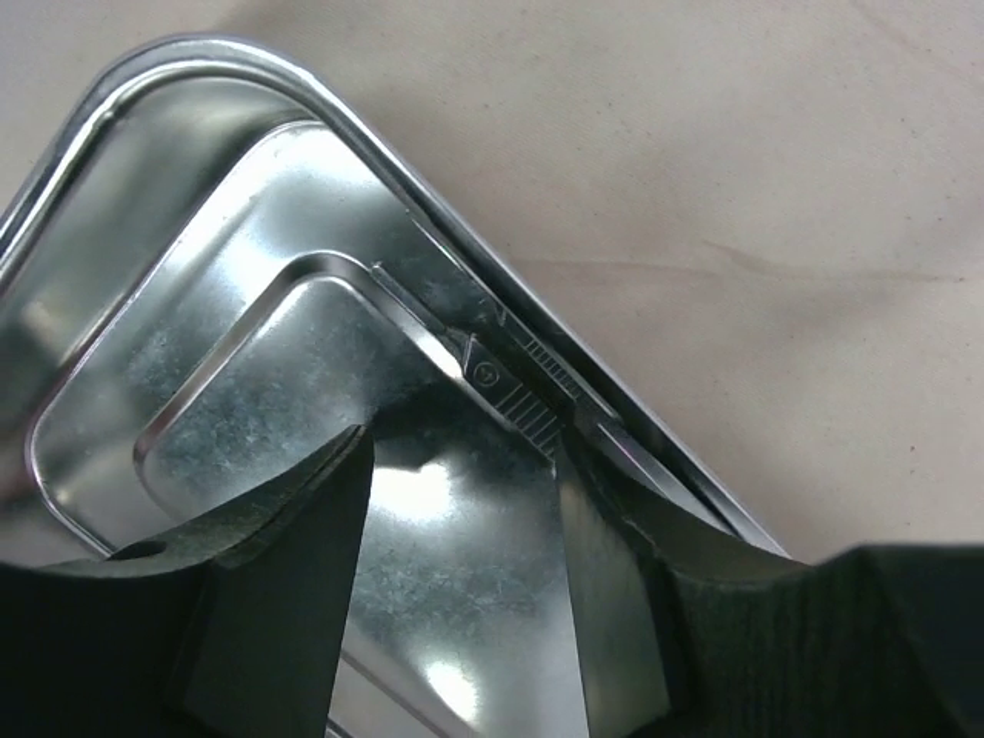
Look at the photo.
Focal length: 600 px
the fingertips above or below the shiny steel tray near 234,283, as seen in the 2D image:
below
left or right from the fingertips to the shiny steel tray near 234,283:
left
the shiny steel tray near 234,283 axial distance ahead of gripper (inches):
1
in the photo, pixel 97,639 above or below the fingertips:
below
